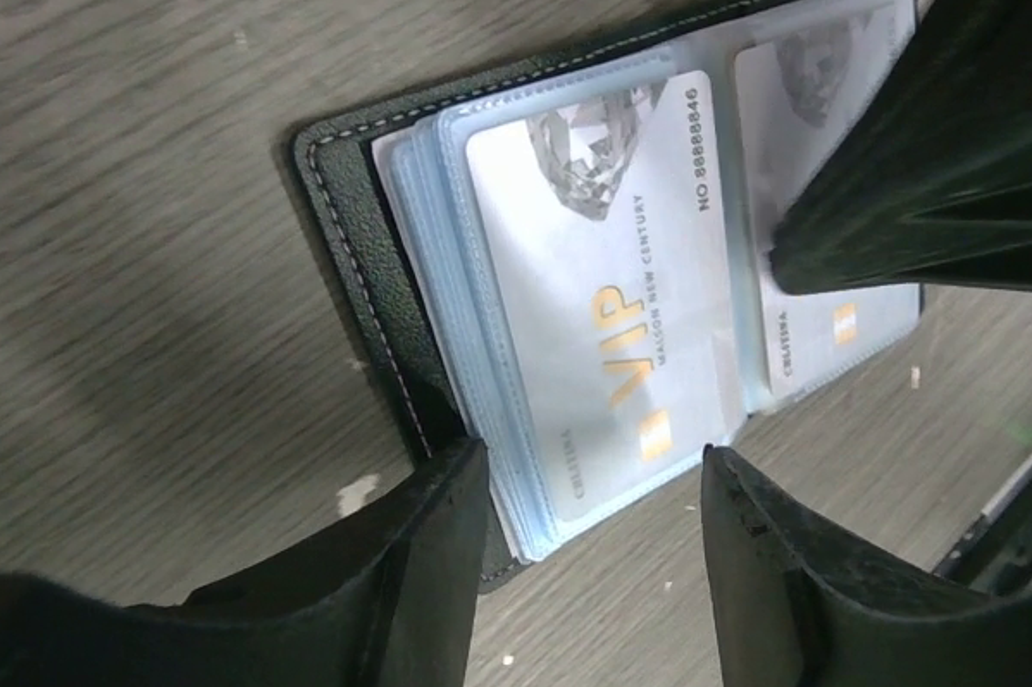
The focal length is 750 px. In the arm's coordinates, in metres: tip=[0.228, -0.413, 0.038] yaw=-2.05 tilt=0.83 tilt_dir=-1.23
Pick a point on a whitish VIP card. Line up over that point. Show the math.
Whitish VIP card: at (596, 178)
Going straight down, the gripper lands at: (567, 438)
Gap right in the image ≈ 0.006 m
Gap up in the image ≈ 0.053 m
Image right, in the arm's axes = (cos(yaw), sin(yaw)) = (cos(-2.05), sin(-2.05)) = (-0.461, -0.887)
Image up, in the arm's axes = (-sin(yaw), cos(yaw)) = (0.887, -0.461)
Move = gap right × image right + gap up × image up = 0.006 × (-0.461, -0.887) + 0.053 × (0.887, -0.461) = (0.044, -0.030) m
New position = tip + move = (0.228, -0.413) + (0.044, -0.030) = (0.272, -0.443) m
Length of the move = √(0.044² + (-0.030)²) = 0.053 m
Lined up before moving (within 0.02 m)? 0.053 ≥ 0.02, so no
